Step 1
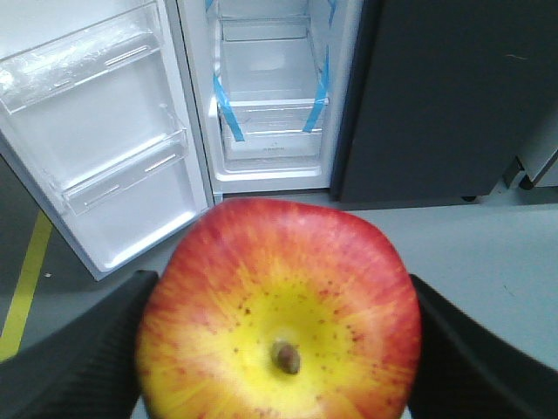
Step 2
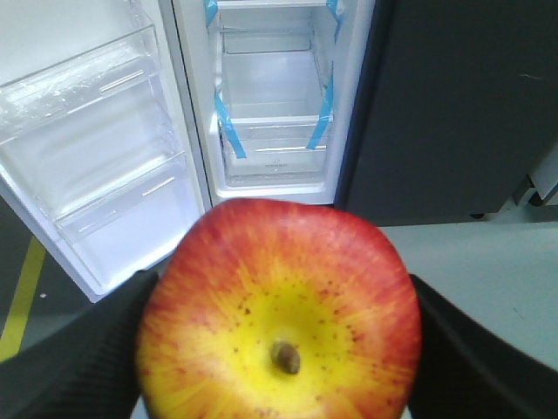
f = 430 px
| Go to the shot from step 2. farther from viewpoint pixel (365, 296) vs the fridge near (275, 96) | the fridge near (275, 96) |
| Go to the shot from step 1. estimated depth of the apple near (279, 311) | 8.9 centimeters |
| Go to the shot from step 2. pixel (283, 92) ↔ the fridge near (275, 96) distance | 3.2 centimeters |
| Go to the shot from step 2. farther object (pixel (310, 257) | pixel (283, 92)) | pixel (283, 92) |
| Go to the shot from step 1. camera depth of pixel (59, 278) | 122.2 centimeters |
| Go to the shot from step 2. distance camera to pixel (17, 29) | 58.6 centimeters |
